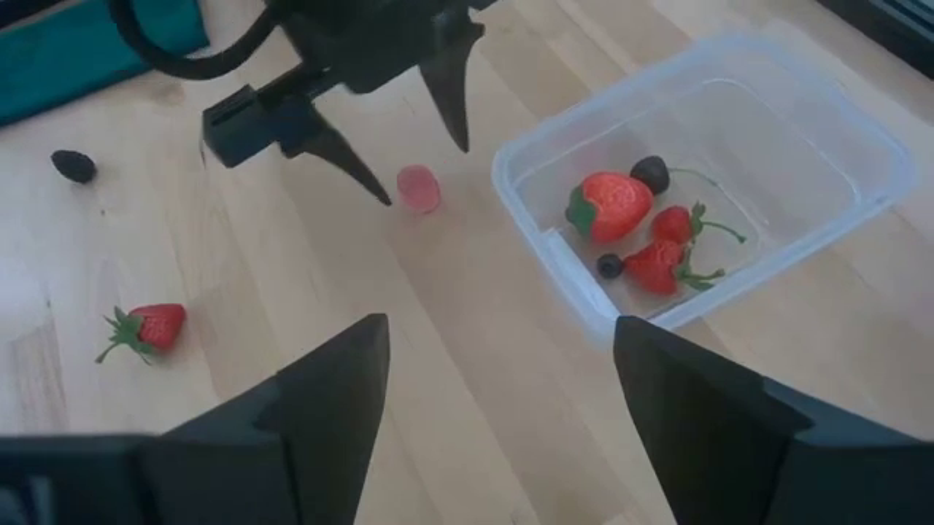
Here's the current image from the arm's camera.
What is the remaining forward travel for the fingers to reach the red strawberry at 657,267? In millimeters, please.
168 mm
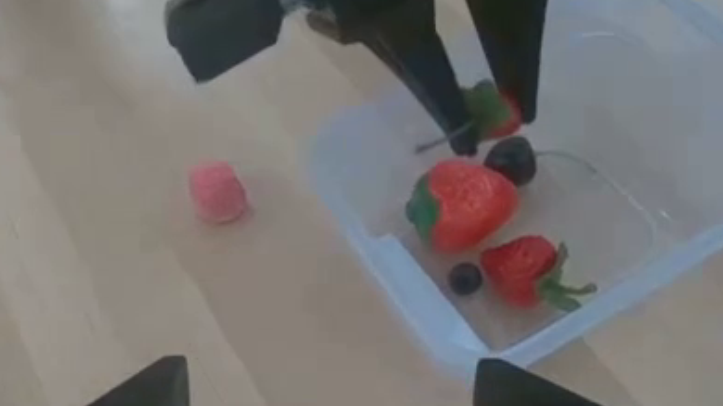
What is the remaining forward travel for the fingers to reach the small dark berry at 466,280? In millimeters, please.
184 mm
